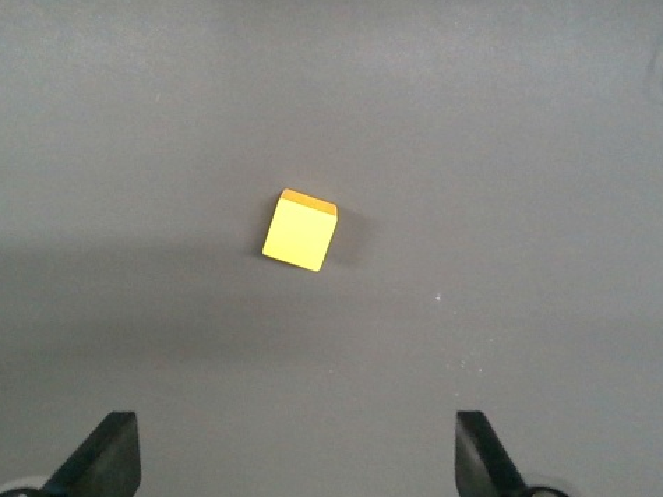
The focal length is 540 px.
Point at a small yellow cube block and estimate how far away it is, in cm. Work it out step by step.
Location: (304, 222)
Opposite edges: (273, 221), (330, 240)
Size in the image = √((330 − 273)² + (240 − 221)²) = 60 px
True size ≈ 4.9 cm
Distance = focal length × true size / size in the image = 540 × 4.9 / 60 = 44.1 cm
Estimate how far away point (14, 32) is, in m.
0.454
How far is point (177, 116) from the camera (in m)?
0.471
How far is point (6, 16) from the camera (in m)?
0.450
